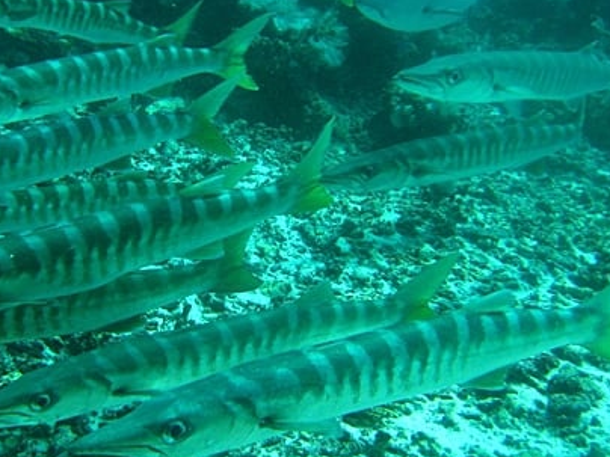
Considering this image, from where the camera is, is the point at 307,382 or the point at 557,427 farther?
the point at 557,427

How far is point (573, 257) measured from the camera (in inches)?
302

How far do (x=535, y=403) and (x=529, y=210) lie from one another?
346cm

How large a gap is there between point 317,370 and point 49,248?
5.23 ft

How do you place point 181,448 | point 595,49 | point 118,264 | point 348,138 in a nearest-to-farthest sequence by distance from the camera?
1. point 181,448
2. point 118,264
3. point 348,138
4. point 595,49

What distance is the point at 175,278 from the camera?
392cm

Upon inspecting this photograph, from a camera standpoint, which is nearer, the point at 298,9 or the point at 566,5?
the point at 298,9

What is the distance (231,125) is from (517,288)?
3.82m

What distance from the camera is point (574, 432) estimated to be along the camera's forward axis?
536 cm

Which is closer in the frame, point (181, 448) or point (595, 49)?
point (181, 448)

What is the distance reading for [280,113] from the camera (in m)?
8.58

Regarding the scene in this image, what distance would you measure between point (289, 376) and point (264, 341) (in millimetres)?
632

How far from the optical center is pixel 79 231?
11.7ft

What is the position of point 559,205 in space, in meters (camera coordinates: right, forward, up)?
(3.21, 8.84, 0.32)

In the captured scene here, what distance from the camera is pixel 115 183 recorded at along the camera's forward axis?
472cm

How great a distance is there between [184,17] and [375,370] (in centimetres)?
390

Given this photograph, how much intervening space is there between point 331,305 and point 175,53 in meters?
2.79

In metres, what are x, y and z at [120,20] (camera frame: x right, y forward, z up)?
(-1.85, 6.08, 2.09)

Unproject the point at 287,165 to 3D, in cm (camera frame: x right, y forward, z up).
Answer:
(-23, 768, 77)

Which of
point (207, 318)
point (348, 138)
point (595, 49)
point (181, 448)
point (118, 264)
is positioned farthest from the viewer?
point (595, 49)

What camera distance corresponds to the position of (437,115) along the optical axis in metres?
8.68

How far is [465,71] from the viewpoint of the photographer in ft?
20.8

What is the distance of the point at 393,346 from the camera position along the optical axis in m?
3.72
